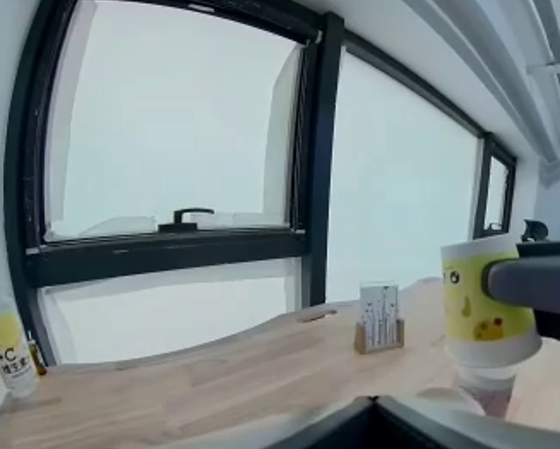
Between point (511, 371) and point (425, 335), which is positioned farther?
point (425, 335)

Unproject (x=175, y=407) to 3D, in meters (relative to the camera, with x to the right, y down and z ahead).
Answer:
(-0.175, 0.262, 0.342)

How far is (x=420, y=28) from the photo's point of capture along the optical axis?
815 millimetres

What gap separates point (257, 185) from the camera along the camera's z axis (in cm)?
96.3

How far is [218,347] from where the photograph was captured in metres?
0.519

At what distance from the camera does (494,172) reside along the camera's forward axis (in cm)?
186.6

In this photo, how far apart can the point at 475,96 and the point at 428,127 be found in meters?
0.345

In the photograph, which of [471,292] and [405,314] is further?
[405,314]

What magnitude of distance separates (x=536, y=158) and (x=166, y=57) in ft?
10.051

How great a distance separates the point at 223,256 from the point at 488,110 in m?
1.776

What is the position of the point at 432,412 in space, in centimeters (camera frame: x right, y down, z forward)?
(5.3, 7.1, 6.9)

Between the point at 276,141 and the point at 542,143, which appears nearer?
the point at 276,141

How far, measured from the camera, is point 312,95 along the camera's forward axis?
0.924 meters

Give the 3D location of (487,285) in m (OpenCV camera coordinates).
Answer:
(0.118, 0.033, 0.114)

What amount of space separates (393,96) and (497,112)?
0.807m

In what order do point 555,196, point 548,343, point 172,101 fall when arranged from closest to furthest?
point 548,343 → point 172,101 → point 555,196

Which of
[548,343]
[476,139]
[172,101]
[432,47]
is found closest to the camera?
[548,343]

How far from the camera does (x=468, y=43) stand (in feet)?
3.109

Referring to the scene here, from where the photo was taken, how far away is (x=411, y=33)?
2.846ft

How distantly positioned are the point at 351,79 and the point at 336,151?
34.6cm

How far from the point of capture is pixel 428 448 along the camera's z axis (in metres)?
0.049

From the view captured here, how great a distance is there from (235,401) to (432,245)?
1.532 metres

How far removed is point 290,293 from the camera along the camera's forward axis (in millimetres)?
1015
